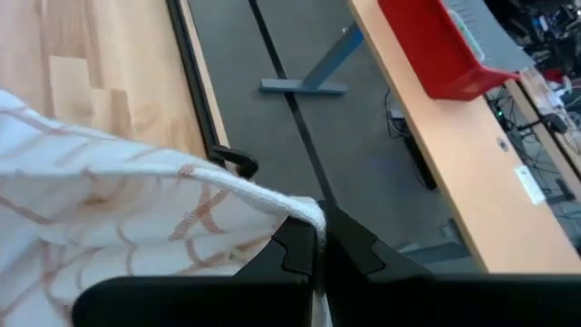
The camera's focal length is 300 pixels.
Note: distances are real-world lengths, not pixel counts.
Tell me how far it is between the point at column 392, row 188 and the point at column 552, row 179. The estimated distance from the point at column 552, row 179 to the point at column 392, row 188 is 0.96 meters.
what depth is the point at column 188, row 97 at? The range from the camera to the point at column 188, row 97 is 0.50 meters.
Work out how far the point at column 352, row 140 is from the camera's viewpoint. In camera coordinates, the point at column 352, row 140 has a depth of 2.21 meters.
